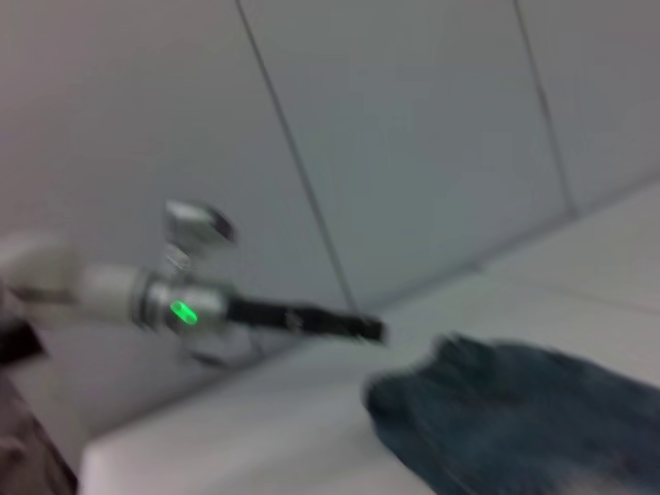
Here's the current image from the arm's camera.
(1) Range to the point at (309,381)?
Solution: Close to 77.1 centimeters.
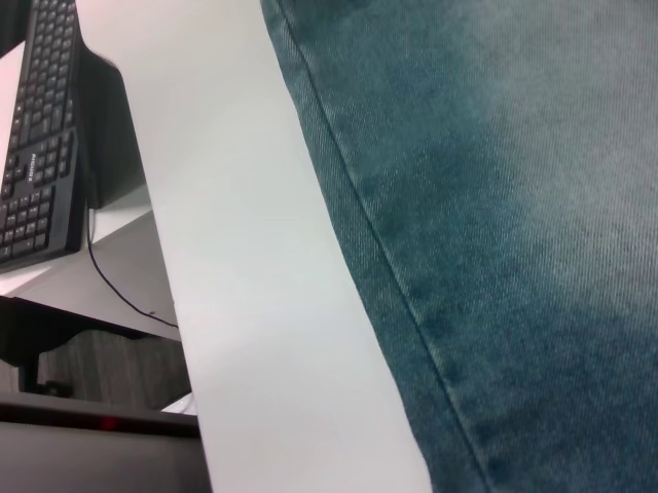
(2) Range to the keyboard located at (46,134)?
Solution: Close to 76.0 centimeters.
